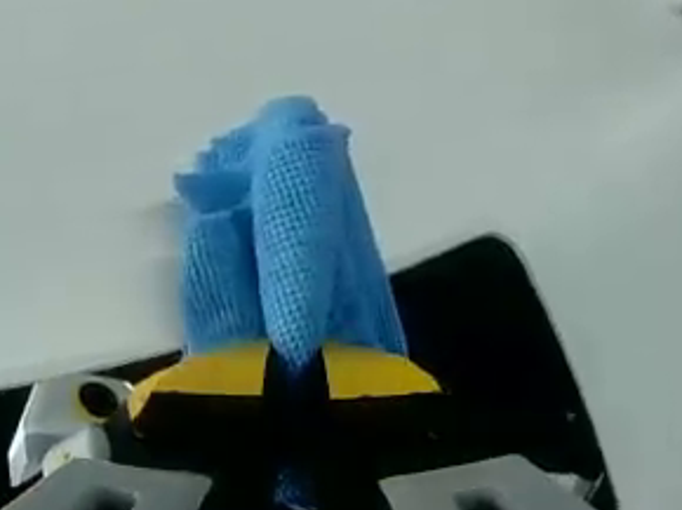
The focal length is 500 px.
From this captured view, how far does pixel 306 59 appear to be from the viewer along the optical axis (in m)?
0.188

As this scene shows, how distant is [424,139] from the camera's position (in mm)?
203

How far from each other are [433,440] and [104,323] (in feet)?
0.298

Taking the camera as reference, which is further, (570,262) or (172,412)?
(570,262)

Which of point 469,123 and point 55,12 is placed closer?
point 55,12

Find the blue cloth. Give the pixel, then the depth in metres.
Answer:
(281, 238), 0.128 metres

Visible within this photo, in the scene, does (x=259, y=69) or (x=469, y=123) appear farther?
(x=469, y=123)

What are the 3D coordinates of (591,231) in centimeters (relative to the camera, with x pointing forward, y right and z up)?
(23.9, 13.1, 0.6)

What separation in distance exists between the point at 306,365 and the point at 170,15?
0.454 feet

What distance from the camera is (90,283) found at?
12.6cm

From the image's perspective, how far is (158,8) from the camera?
164 millimetres

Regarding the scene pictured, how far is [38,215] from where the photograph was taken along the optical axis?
0.124 metres

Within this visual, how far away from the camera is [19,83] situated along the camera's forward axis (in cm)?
13.0

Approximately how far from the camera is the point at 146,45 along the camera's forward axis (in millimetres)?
157

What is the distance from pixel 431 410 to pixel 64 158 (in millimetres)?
122

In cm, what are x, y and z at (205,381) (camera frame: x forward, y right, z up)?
(9.6, -2.6, -2.6)

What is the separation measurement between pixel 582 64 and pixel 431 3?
0.445 feet

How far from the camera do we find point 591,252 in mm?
233
